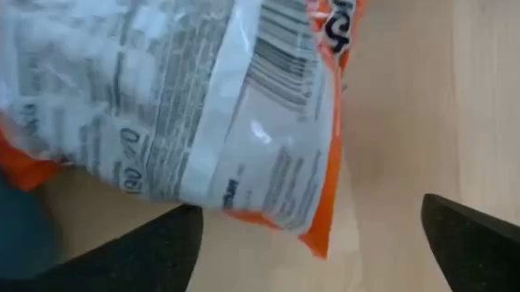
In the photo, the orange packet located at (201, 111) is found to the left of the gripper.
